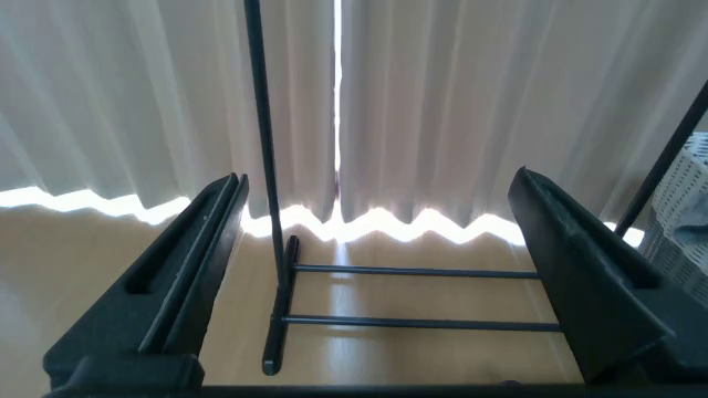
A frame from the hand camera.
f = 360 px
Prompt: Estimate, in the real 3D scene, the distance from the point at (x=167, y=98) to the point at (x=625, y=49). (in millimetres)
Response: 1104

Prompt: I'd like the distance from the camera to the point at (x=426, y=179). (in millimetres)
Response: 1024

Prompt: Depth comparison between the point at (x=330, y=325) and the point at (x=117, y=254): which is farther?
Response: point at (x=117, y=254)

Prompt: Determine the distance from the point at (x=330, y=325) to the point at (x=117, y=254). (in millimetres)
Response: 646

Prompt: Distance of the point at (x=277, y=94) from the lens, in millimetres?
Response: 911

